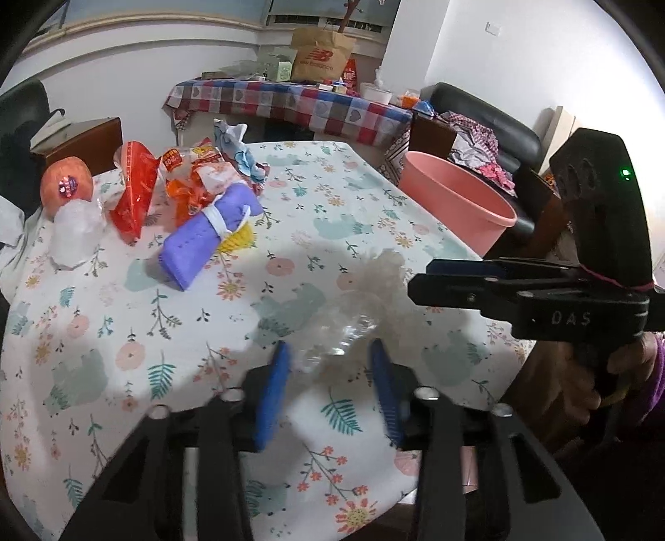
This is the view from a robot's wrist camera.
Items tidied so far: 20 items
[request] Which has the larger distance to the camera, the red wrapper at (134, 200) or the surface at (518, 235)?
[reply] surface at (518, 235)
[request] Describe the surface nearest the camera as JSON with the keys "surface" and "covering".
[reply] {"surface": "table", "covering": "white tablecloth with a floral and animal print"}
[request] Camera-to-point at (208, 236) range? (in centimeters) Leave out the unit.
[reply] 16.5
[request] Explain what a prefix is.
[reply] A prefix is a group of letters added to the start of a word to change its meaning.
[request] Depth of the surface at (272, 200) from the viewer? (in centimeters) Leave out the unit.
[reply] 26.4
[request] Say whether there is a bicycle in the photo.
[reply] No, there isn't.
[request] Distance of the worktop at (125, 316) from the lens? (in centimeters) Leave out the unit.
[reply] 13.4
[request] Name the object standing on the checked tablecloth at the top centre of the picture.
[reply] A brown paper bag
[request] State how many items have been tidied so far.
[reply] 20 items
